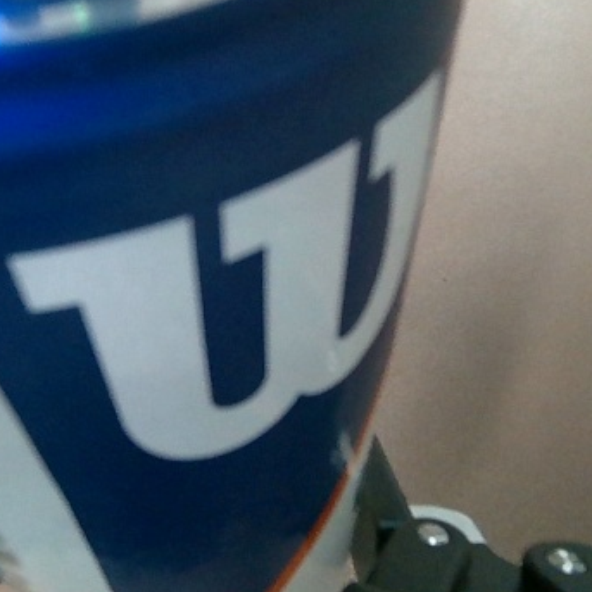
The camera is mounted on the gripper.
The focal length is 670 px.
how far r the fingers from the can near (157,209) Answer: 11.9cm
